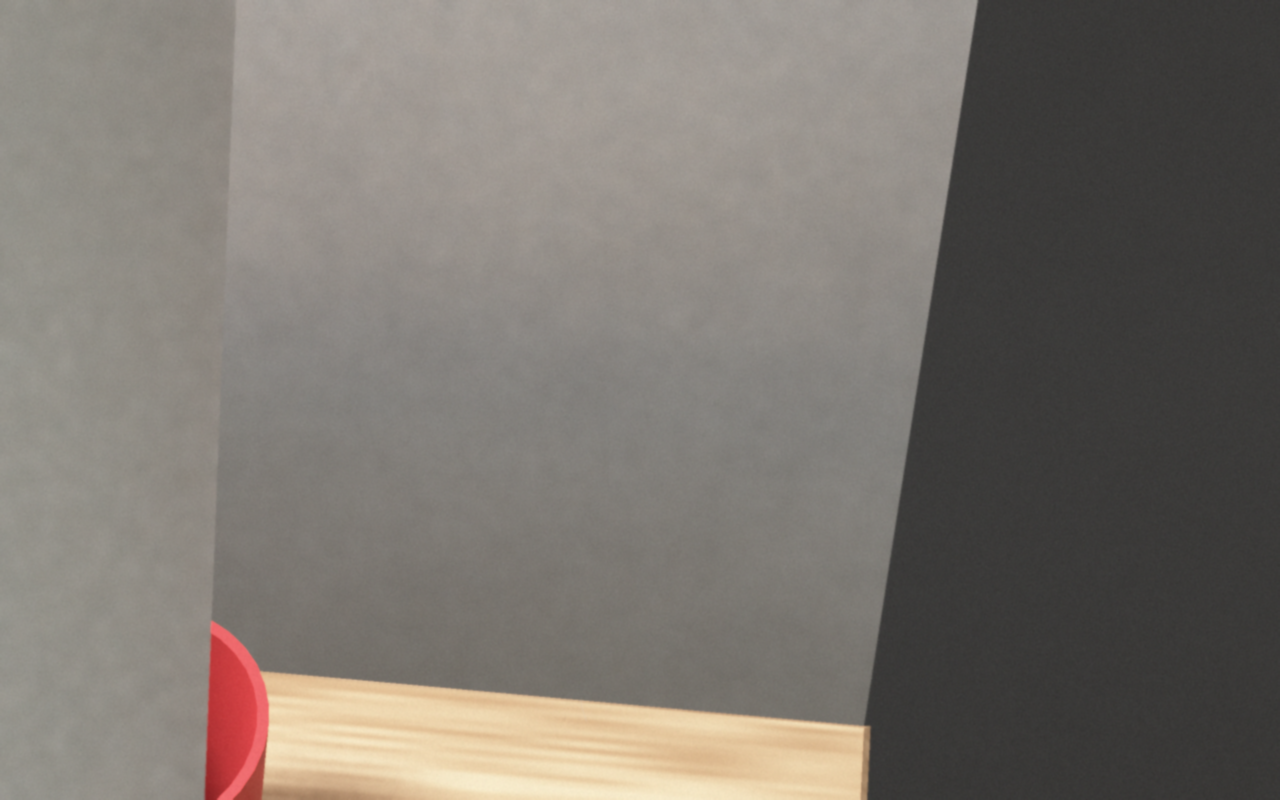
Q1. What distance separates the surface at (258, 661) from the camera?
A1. 101.8 cm.

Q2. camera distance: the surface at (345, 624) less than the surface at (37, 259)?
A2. No.

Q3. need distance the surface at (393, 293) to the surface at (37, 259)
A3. 60.4 cm.

